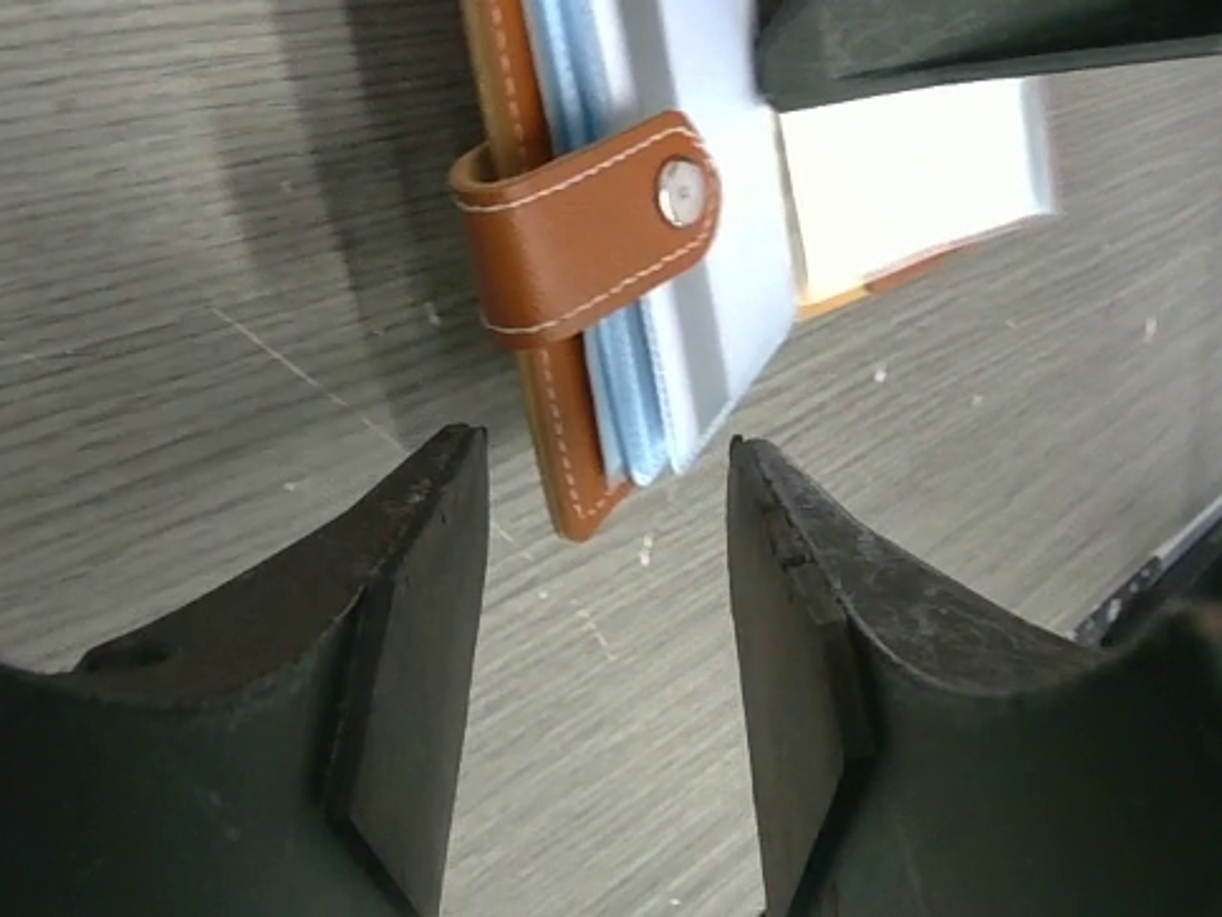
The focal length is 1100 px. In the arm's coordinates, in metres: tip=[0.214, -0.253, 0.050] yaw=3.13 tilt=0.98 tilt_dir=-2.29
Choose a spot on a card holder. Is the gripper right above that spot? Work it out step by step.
Card holder: pixel (556, 286)
Where the gripper would land: (557, 436)
Error right in the picture ≈ -0.011 m
Error up in the picture ≈ 0.025 m
Picture right, in the arm's axes = (cos(yaw), sin(yaw)) = (cos(3.13), sin(3.13)) = (-1.000, 0.012)
Picture up, in the arm's axes = (-sin(yaw), cos(yaw)) = (-0.012, -1.000)
Move = error right × picture right + error up × picture up = -0.011 × (-1.000, 0.012) + 0.025 × (-0.012, -1.000) = (0.011, -0.025) m
Target = tip + move = (0.214, -0.253) + (0.011, -0.025) = (0.225, -0.278) m
Distance to move = √(0.011² + (-0.025)²) = 0.027 m
Lined up (within 0.02 m)? 0.027 ≥ 0.02, so no
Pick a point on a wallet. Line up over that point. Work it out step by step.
Wallet: pixel (655, 256)
Where the gripper would land: (557, 436)
Error right in the picture ≈ 0.005 m
Error up in the picture ≈ 0.027 m
Picture right, in the arm's axes = (cos(yaw), sin(yaw)) = (cos(3.13), sin(3.13)) = (-1.000, 0.012)
Picture up, in the arm's axes = (-sin(yaw), cos(yaw)) = (-0.012, -1.000)
Move = error right × picture right + error up × picture up = 0.005 × (-1.000, 0.012) + 0.027 × (-0.012, -1.000) = (-0.005, -0.027) m
Target = tip + move = (0.214, -0.253) + (-0.005, -0.027) = (0.209, -0.280) m
Distance to move = √((-0.005)² + (-0.027)²) = 0.027 m
Lined up before moving (within 0.02 m)? 0.027 ≥ 0.02, so no
